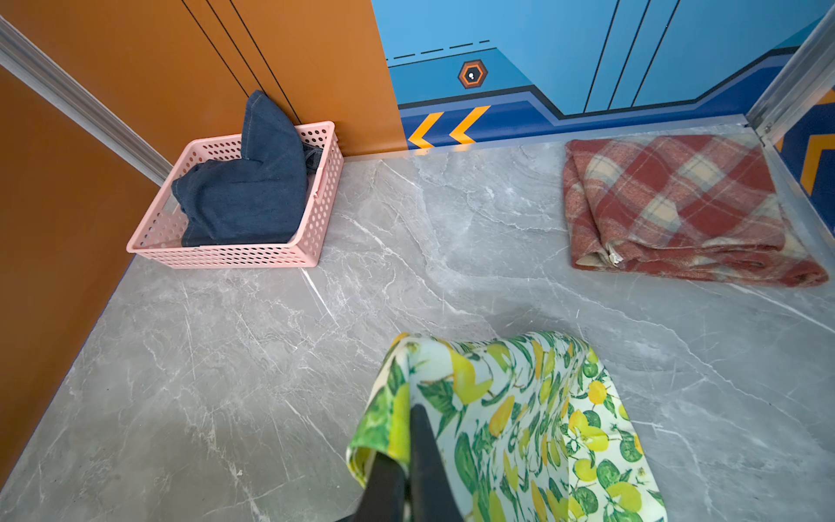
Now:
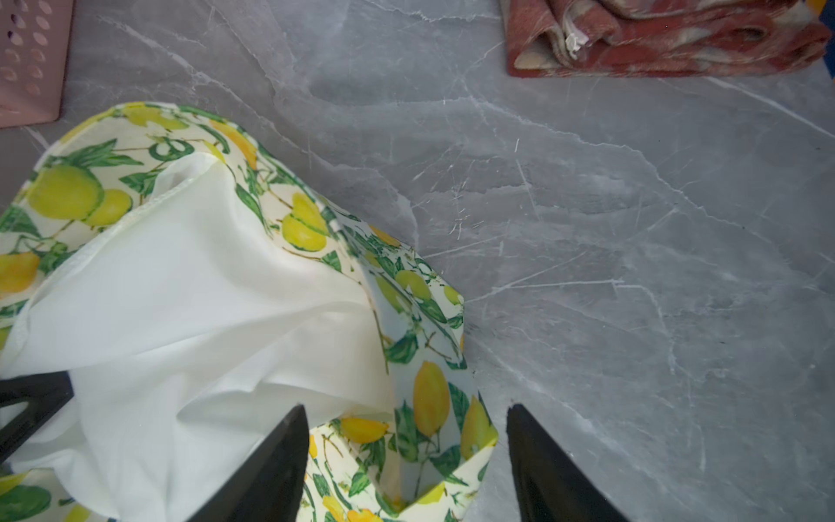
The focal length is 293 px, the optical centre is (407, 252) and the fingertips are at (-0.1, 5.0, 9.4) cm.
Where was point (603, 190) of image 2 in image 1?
[643, 354]
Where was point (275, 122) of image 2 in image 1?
[425, 280]
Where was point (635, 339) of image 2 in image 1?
[673, 475]
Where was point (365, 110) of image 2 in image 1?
[477, 279]
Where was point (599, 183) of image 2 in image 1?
[640, 348]
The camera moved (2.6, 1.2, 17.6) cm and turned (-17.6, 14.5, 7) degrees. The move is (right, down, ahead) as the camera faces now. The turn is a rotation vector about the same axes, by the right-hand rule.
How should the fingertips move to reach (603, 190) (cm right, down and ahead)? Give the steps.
Same point in image 1: (643, 354)
Lens distortion: small
Without the rotation = (643, 354) rotated by (17.6, -14.5, -7) degrees = (537, 233)
Parallax in x = 537 - 603 = -66 px
Pixels from centre = 537 - 407 = 130 px
Depth = (focal length * move right - pixels from centre * move ahead) / parallax = (293 * 2.6 - 130 * 17.6) / (-66) = (761.8 - 2288) / (-66) = -1526.2 / (-66) = 23.1 cm
Right of the camera ≈ 15.5 cm
Down from the camera ≈ -4.6 cm
Offset = (right, down, depth) - fingertips = (15.5, -4.6, 23.1) - (-0.1, 5.0, 9.4) = (15.6, -9.6, 13.7) cm
Would closing now pinch that exact spot? no
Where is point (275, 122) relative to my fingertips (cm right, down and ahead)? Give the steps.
Same point in image 1: (425, 280)
Lens distortion: small
Without the rotation = (425, 280) rotated by (17.6, -14.5, -7) degrees = (347, 191)
Parallax in x = 347 - 275 = 72 px
Pixels from centre = 347 - 407 = -60 px
Depth = (focal length * move right - pixels from centre * move ahead) / parallax = (293 * 2.6 - (-60) * 17.6) / 72 = (761.8 - (-1056)) / 72 = 1817.8 / 72 = 25.2 cm
Right of the camera ≈ -11.4 cm
Down from the camera ≈ -10.6 cm
Offset = (right, down, depth) - fingertips = (-11.4, -10.6, 25.2) - (-0.1, 5.0, 9.4) = (-11.3, -15.6, 15.8) cm
Would closing now pinch that exact spot? no
